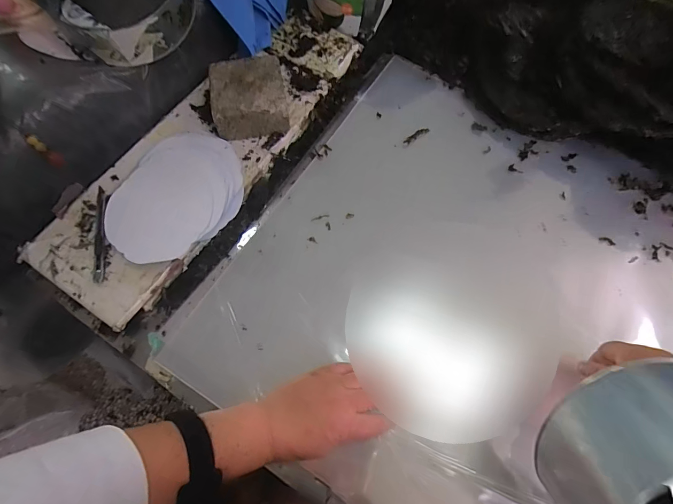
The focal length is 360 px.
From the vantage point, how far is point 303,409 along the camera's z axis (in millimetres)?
348

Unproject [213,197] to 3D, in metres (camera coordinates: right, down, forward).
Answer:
(-0.157, -0.070, 0.459)

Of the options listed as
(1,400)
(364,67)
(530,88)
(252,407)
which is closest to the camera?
(252,407)

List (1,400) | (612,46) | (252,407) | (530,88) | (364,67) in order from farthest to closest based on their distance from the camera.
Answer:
(1,400)
(364,67)
(530,88)
(612,46)
(252,407)

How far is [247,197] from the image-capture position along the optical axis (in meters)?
0.49

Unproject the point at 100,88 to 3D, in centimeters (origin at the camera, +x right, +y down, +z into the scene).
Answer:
(-29.6, -20.5, 44.9)

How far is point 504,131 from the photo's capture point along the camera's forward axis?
524 mm

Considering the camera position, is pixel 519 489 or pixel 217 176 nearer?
pixel 519 489

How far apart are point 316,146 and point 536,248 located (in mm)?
330

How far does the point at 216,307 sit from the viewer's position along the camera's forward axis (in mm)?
441

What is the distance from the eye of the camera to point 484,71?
0.53 m

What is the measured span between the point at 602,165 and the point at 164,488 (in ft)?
2.05

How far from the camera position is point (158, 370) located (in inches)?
16.52

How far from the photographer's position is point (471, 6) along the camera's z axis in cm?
63.4

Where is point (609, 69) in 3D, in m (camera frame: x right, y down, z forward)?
(0.330, -0.221, 0.436)

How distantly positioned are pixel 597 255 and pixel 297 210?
38.8cm

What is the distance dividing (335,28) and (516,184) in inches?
15.16

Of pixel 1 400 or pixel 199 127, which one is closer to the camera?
pixel 199 127

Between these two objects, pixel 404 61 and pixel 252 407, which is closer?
pixel 252 407

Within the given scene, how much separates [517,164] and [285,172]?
0.33 meters

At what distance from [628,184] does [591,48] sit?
18.5 cm

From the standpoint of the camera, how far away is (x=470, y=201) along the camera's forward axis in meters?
0.49

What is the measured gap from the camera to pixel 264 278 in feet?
1.47
